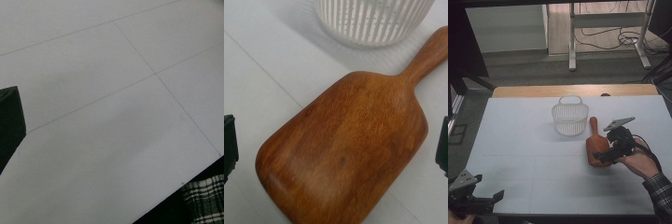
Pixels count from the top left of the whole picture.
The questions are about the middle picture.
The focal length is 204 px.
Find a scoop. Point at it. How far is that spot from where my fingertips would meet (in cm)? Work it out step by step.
Where the fingertips would meet: pixel (333, 123), depth ≈ 11.2 cm
Scoop: pixel (348, 149), depth ≈ 13.6 cm
Forward = object depth − fingertip depth = 13.6 − 11.2 = 2.4 cm
Right of the fingertips ≈ 1.2 cm
Down from the fingertips ≈ 1.9 cm
Distance = √(forward² + right² + down²) = √(2.4² + 1.2² + 1.9²) = 3.3 cm
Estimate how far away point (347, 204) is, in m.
0.124
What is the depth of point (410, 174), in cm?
17.3
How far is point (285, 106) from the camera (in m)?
0.206
